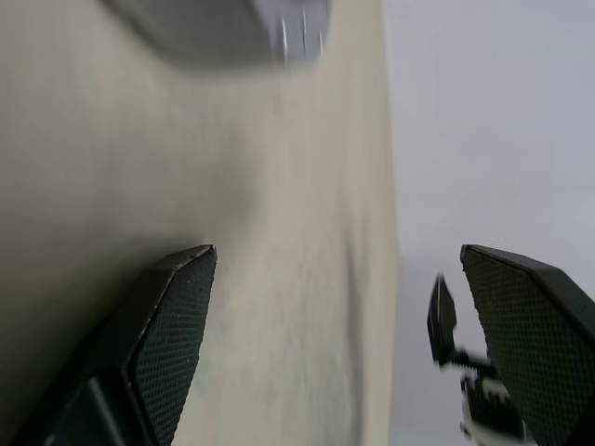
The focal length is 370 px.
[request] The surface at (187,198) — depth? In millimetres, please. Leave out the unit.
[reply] 98
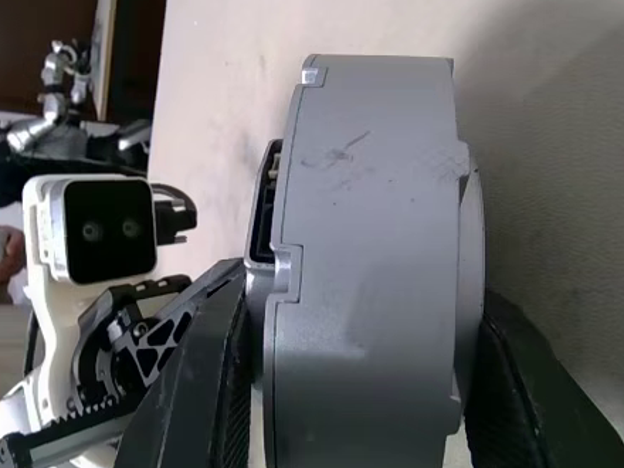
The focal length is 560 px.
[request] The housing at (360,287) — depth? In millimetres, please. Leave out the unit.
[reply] 76
